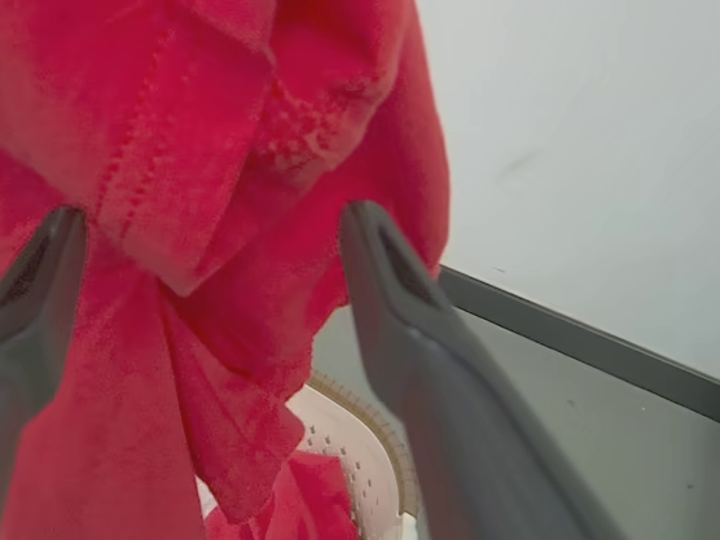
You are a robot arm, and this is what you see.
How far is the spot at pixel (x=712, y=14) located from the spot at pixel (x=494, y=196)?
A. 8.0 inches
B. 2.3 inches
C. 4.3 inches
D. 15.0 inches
A
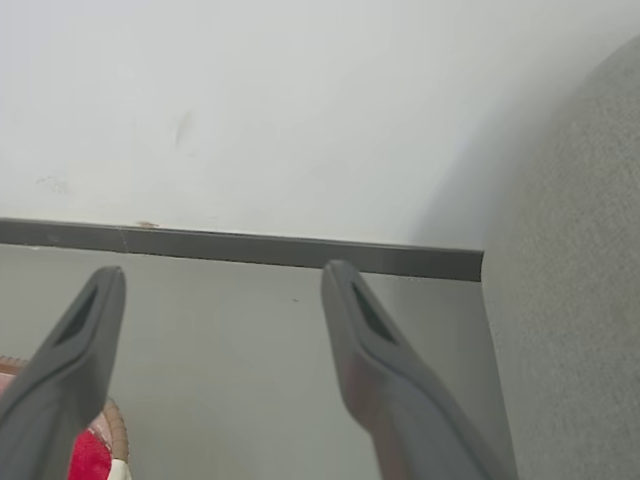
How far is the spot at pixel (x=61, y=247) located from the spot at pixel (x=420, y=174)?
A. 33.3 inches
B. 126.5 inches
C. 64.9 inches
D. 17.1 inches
D
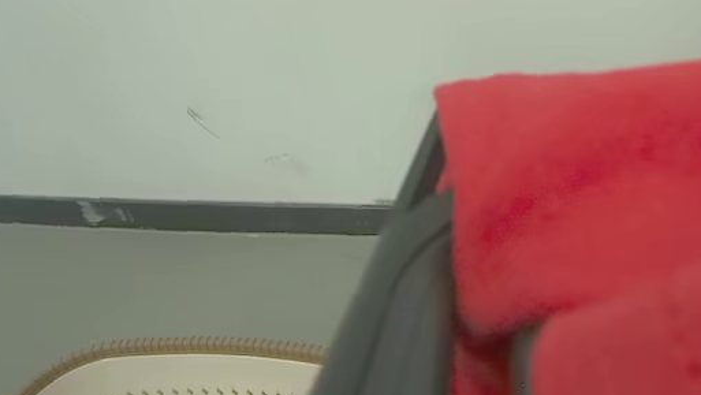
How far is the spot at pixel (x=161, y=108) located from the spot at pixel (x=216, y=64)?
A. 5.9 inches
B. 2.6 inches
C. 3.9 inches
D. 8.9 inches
C
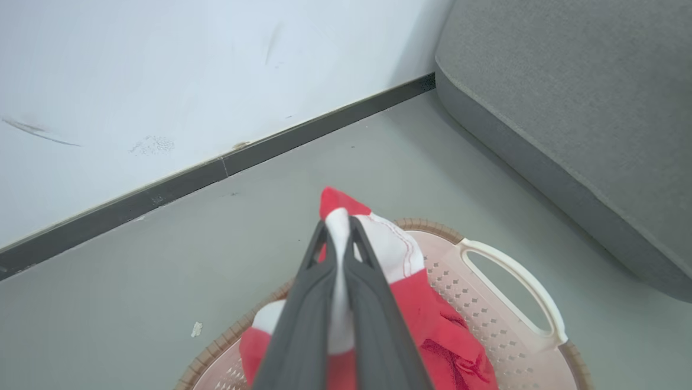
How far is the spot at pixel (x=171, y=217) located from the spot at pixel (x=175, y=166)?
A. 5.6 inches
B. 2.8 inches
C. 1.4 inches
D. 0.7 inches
B
